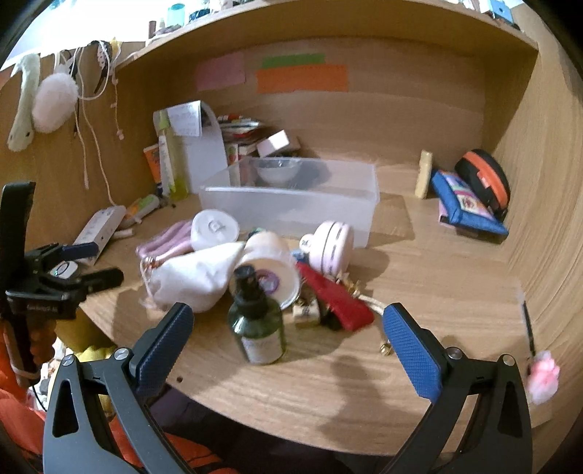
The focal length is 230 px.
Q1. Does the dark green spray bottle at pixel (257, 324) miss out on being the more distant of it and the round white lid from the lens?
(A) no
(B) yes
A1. B

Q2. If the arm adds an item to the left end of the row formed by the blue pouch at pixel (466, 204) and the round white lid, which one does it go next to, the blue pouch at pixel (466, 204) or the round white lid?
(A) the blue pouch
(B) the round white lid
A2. B

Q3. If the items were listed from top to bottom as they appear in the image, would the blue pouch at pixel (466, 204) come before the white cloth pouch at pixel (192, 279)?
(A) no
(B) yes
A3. B

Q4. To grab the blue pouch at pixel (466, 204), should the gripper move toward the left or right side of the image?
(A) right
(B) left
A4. A

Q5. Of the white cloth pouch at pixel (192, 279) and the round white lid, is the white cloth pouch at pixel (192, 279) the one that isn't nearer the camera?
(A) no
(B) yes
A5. A

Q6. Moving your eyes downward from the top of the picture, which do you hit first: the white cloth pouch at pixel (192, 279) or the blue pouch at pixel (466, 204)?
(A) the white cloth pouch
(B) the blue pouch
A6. B

